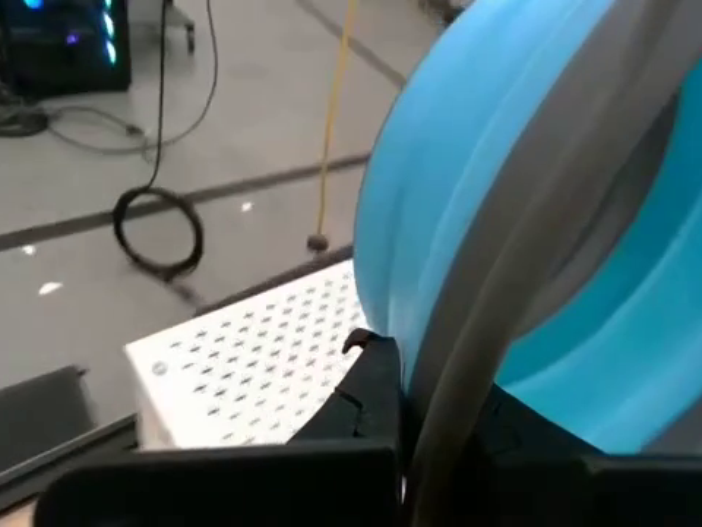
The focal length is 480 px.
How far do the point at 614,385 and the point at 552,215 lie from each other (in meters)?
0.131

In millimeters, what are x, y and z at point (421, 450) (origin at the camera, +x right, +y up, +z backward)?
(11, -28, -72)

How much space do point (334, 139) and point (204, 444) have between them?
213.5cm

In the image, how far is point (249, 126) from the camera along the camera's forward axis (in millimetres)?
2174

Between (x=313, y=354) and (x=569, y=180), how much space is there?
0.243 meters

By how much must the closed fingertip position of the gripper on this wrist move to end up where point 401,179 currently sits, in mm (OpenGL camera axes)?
(-1, 40, 0)

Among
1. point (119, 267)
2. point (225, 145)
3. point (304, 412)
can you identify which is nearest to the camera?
point (304, 412)

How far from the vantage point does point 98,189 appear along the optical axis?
168.3cm

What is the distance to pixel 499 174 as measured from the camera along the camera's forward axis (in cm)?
6.9

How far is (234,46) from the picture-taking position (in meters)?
2.682

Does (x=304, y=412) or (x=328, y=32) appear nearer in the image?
(x=304, y=412)

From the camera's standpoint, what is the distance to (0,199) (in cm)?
155.2

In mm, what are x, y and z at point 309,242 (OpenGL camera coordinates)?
(-151, 77, -1741)

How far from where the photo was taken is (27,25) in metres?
1.802

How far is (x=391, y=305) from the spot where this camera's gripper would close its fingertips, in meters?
0.011

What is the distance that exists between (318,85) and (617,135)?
2.721 metres

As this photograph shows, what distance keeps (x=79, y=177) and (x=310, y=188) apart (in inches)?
33.21

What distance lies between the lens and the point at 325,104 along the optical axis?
2477 millimetres

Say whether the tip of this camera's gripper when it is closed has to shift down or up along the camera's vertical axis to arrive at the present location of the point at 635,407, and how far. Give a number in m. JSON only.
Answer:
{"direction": "down", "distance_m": 0.030}

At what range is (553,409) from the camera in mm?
160

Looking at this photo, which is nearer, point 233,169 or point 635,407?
point 635,407

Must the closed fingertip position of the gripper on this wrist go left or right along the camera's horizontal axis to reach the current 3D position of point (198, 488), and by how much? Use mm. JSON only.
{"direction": "left", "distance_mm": 25}

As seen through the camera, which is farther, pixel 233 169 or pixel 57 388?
pixel 233 169

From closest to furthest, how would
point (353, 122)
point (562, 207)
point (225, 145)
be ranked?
1. point (562, 207)
2. point (225, 145)
3. point (353, 122)

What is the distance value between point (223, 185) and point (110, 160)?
0.422 metres

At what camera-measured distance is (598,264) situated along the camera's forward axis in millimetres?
168

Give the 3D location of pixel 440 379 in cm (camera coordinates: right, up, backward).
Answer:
(1.4, -1.7, -7.1)
